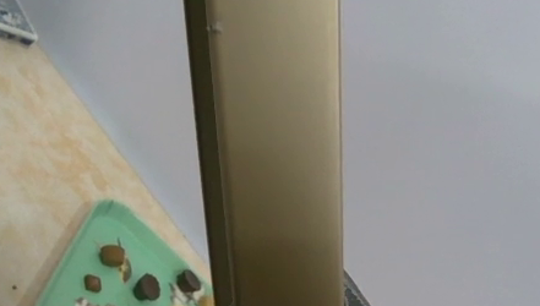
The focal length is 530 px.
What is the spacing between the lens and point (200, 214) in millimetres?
727

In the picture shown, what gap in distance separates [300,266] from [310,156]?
0.054 feet

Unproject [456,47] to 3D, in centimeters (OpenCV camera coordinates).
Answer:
(22.0, -12.5, 62.2)

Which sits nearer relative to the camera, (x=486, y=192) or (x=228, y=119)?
(x=228, y=119)

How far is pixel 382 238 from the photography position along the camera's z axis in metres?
0.69

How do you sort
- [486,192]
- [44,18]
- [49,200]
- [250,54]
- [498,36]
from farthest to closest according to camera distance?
[44,18] > [486,192] > [498,36] > [49,200] > [250,54]

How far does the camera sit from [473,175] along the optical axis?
0.65 metres

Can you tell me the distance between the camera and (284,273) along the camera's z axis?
2.98 inches

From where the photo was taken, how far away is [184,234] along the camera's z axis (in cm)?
72.6

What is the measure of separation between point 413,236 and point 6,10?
558 mm

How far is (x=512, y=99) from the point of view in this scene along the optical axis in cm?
62.2

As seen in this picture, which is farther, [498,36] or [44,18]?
[44,18]

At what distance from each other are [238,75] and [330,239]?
0.03m

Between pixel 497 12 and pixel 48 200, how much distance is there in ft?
1.73

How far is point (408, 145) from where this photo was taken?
2.157 ft

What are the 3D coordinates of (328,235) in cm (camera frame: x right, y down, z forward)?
(0.8, 1.2, 7.4)

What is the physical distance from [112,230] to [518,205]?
49.2cm

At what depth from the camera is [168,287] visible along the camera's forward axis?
0.61 m

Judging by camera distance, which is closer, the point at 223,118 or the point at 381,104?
the point at 223,118

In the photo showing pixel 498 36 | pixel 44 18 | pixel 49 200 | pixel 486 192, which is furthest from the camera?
pixel 44 18

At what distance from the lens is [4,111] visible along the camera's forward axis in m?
0.56

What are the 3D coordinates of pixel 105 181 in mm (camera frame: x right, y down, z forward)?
(-191, 35, 638)

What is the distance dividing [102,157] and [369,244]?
0.35m
